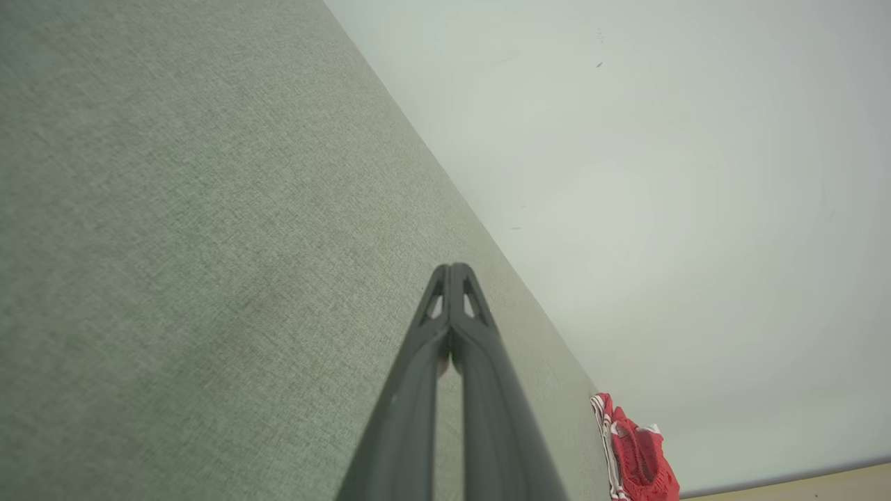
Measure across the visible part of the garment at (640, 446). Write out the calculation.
True size: about 8.9 cm
Opposite edges: (605, 453), (662, 442)
Size in pixels = sqrt((662 - 605)^2 + (453 - 442)^2) = 58 px
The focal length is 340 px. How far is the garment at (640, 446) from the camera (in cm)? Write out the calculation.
Distance from the camera = focal length * true size / size in pixels = 340 * 8.9 / 58 = 52.2 cm
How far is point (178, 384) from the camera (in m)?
0.132
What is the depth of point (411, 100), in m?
0.562
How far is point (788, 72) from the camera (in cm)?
48.7
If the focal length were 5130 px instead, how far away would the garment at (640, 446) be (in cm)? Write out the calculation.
Distance from the camera = focal length * true size / size in pixels = 5130 * 8.9 / 58 = 787.2 cm
